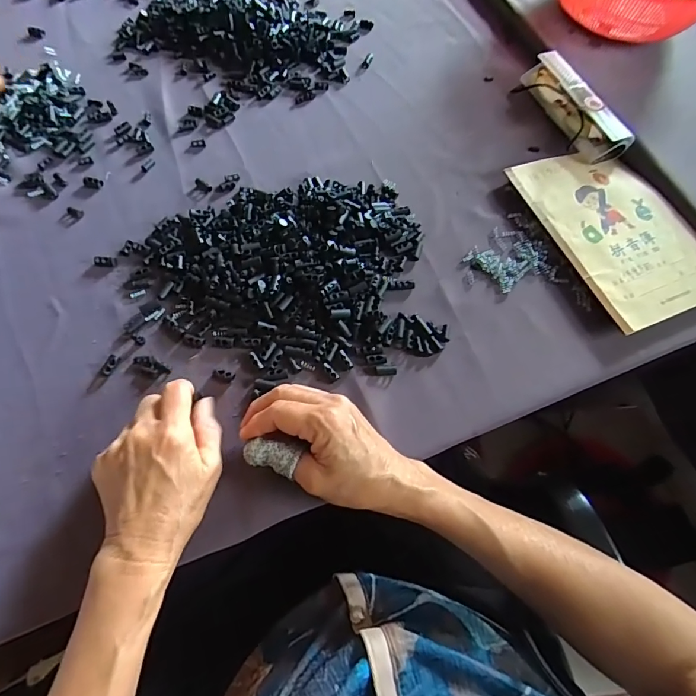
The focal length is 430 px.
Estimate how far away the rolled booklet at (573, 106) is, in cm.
49.8
